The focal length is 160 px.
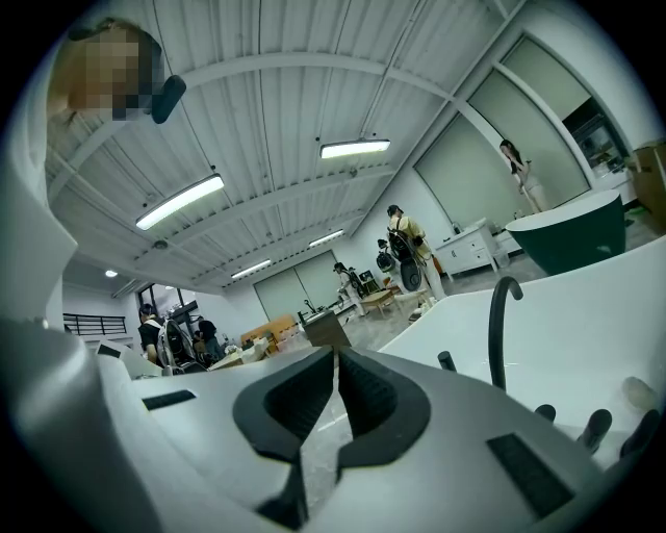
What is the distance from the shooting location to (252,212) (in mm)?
2320

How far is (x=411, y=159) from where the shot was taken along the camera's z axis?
2965 millimetres

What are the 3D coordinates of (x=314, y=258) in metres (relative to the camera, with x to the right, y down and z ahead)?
(-0.681, -0.261, 5.130)

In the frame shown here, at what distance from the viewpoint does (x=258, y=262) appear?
4293mm

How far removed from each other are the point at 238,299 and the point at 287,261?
2100 mm

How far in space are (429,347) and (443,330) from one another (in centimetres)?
13.6

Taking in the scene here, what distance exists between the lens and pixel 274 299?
4.809m

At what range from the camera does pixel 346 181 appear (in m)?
2.821

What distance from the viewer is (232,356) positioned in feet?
5.956

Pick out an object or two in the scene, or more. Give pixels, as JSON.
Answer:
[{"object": "curved spout", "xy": [498, 324]}]

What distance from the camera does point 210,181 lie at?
4.278 ft

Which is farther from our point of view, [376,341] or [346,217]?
[346,217]

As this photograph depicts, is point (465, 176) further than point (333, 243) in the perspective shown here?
No

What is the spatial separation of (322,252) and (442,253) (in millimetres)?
3645

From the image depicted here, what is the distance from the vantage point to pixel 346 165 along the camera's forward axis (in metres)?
2.664

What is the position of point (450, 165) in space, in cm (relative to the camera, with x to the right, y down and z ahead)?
(222.2, -197.4, 232.8)

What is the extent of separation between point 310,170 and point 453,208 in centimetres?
291.2

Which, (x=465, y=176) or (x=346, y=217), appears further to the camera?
(x=346, y=217)
